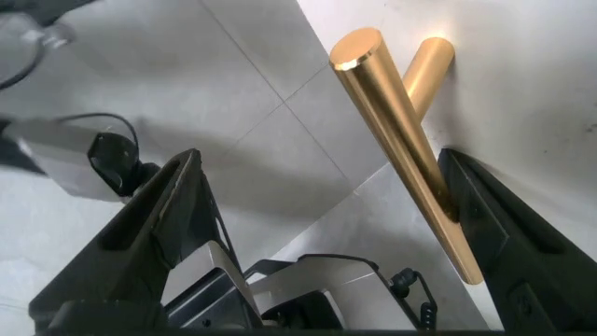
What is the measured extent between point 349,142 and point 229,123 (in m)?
0.318

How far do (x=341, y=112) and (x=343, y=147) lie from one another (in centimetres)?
10.9

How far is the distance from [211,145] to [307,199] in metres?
0.329

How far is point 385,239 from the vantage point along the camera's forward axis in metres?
0.871

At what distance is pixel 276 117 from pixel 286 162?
0.139 m

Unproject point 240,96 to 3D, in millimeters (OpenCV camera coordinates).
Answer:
(-126, -157, 673)

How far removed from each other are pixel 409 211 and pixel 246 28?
634mm

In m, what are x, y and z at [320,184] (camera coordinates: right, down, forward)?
(0.067, 0.049, 0.881)

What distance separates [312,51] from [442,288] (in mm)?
619

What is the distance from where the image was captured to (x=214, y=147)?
0.733 metres

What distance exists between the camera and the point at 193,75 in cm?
62.1

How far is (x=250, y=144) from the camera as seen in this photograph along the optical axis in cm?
75.0

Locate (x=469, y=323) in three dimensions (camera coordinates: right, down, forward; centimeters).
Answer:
(37.8, 34.2, 66.1)

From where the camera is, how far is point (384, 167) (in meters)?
0.924

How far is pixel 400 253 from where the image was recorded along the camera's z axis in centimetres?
82.4

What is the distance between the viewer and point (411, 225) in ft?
2.776

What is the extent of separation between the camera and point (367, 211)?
0.927m

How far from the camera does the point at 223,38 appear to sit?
1.946 ft
